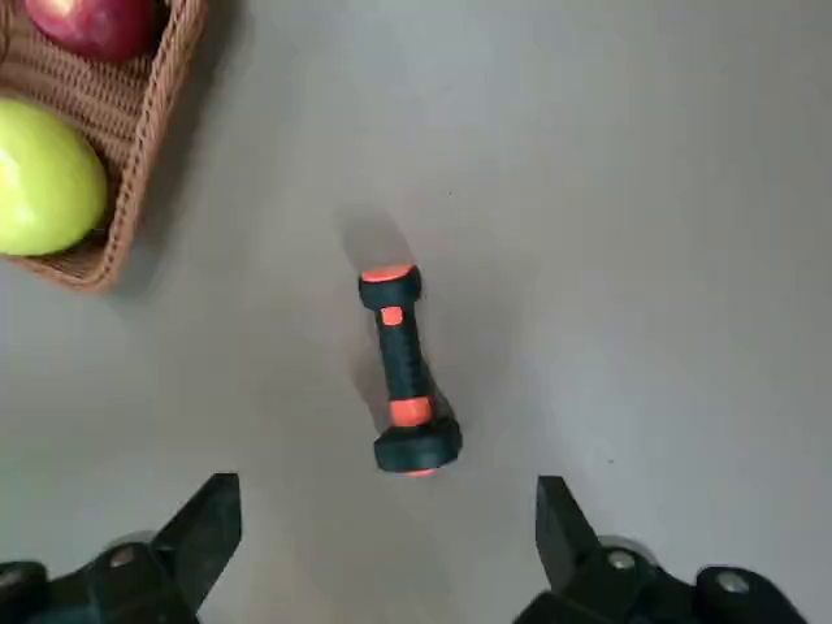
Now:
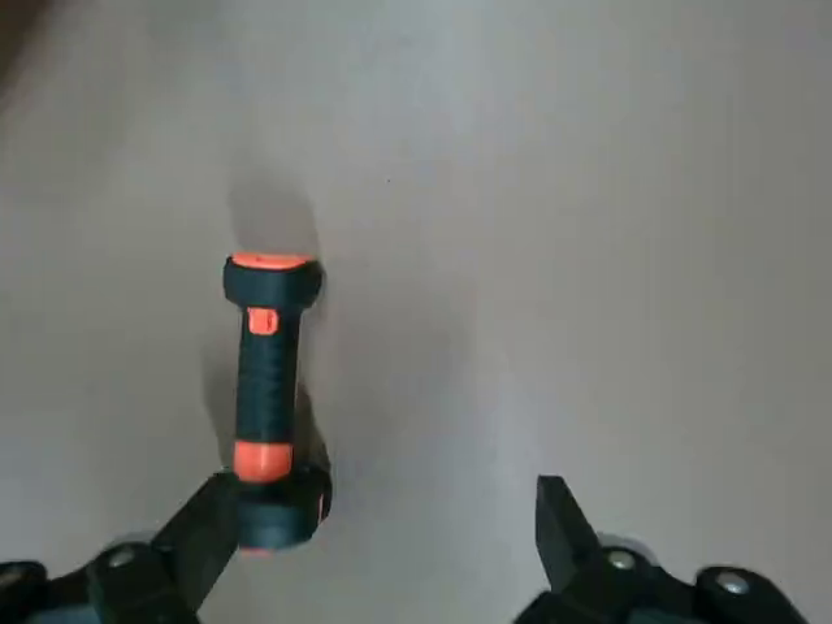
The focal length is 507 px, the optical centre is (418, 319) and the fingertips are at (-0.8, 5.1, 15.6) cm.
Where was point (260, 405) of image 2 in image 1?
[402, 373]
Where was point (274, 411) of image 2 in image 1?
[413, 376]
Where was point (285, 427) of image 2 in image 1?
[422, 386]
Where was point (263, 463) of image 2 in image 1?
[412, 411]
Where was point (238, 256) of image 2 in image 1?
[367, 275]
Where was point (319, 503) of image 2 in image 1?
[456, 435]
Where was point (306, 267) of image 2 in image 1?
[410, 272]
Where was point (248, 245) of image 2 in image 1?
[362, 265]
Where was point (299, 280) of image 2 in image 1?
[410, 283]
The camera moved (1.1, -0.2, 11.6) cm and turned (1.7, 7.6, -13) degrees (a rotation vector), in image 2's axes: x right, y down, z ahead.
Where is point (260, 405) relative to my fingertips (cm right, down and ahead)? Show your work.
Match in image 1: (402, 373)
Lens distortion: small
Without the rotation = (402, 373) rotated by (-1.7, -7.6, 13) degrees = (321, 376)
Shift in x = 321 - 260 = 61 px
Pixels from centre = 321 - 418 = -97 px
Depth = (focal length * move right - pixels from centre * move ahead) / shift = (507 * 1.1 - (-97) * 11.6) / 61 = (557.7 - (-1125.2)) / 61 = 1682.9 / 61 = 27.6 cm
Right of the camera = (x - centre x) * depth / focal length = (260 - 418) * 27.6 / 507 = -8.6 cm
Down from the camera = (y - centre y) * depth / focal length = (405 - 319) * 27.6 / 507 = 4.7 cm
From the fingertips = (right, down, depth) - fingertips = (-8.6, 4.7, 27.6) - (-0.8, 5.1, 15.6) = (-7.8, -0.4, 12.0) cm
Would the fingertips close on that exact spot? no
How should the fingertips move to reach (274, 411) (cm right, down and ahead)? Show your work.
Match in image 1: (413, 376)
Lens distortion: small
Without the rotation = (413, 376) rotated by (-1.7, -7.6, 13) degrees = (331, 382)
Shift in x = 331 - 274 = 57 px
Pixels from centre = 331 - 418 = -87 px
Depth = (focal length * move right - pixels from centre * move ahead) / shift = (507 * 1.1 - (-87) * 11.6) / 57 = (557.7 - (-1009.2)) / 57 = 1566.9 / 57 = 27.5 cm
Right of the camera = (x - centre x) * depth / focal length = (274 - 418) * 27.5 / 507 = -7.8 cm
Down from the camera = (y - centre y) * depth / focal length = (411 - 319) * 27.5 / 507 = 5.0 cm
From the fingertips = (right, down, depth) - fingertips = (-7.8, 5.0, 27.5) - (-0.8, 5.1, 15.6) = (-7.0, -0.1, 11.9) cm
Would the fingertips close on that exact spot? no
